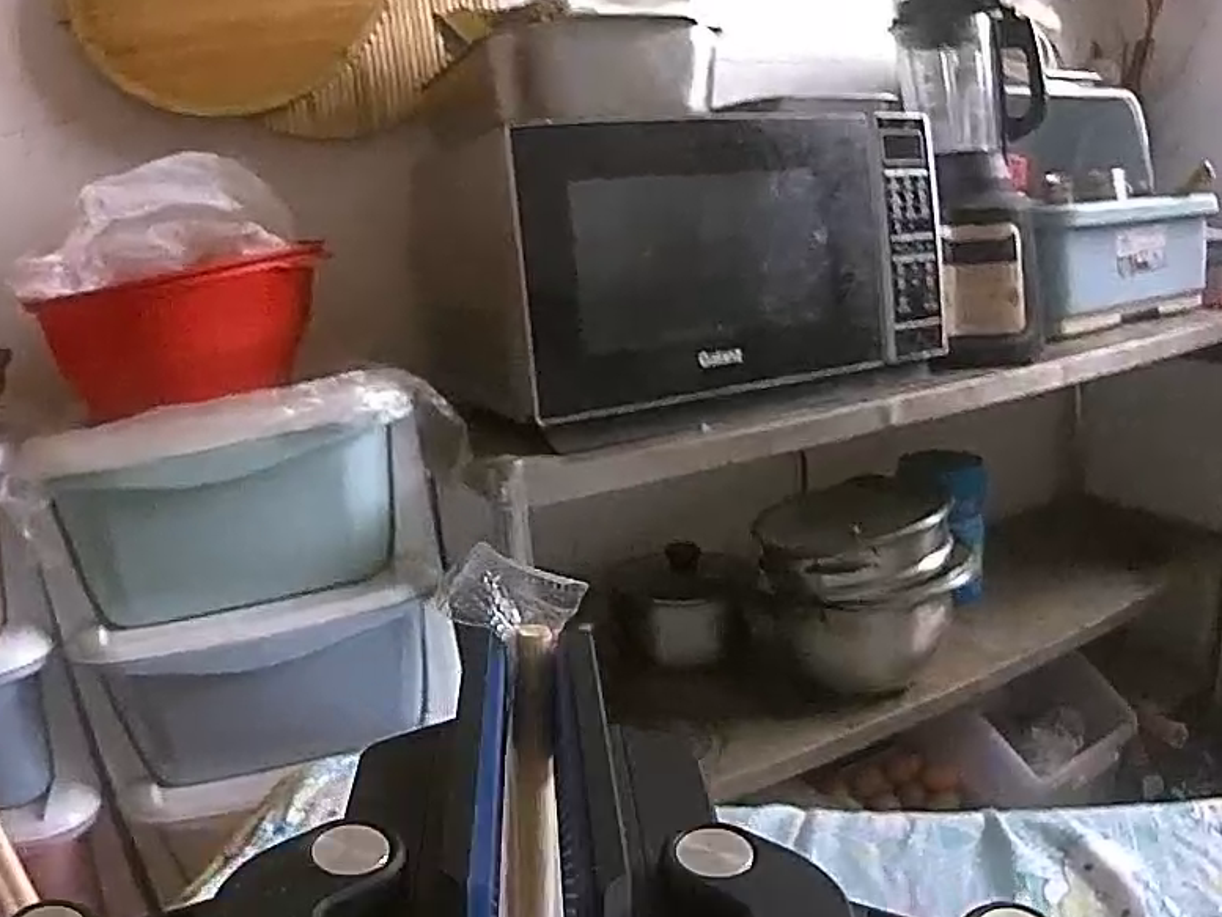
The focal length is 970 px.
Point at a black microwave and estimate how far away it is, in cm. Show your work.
Position in the image: (599, 266)
Endpoints: (669, 119), (684, 402)
Apparent size = sqrt((684 - 669)^2 + (402 - 119)^2) = 283 px
Physical size: about 25.4 cm
Distance = focal length * physical size / apparent size = 970 * 25.4 / 283 = 87.1 cm
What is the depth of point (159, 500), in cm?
73.7
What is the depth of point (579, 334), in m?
0.820
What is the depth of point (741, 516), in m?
1.268
